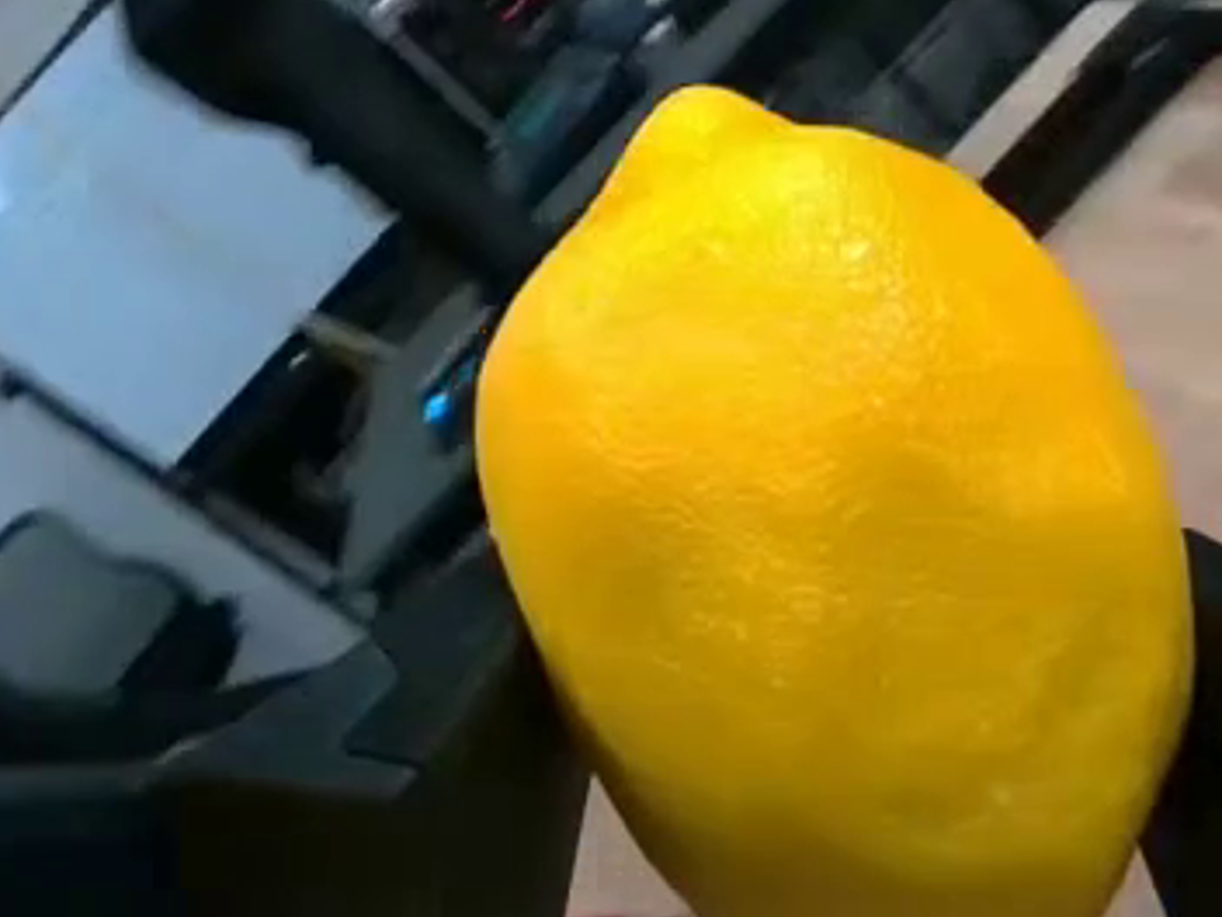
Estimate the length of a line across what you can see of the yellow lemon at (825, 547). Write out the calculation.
Physical span ~ 4.5 cm
Edges: (553, 684), (1133, 394)
Apparent span = sqrt((1133 - 553)**2 + (684 - 394)**2) = 648 px
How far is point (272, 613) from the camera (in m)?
3.210
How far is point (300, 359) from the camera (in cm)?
314.4
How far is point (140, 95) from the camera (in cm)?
287.9
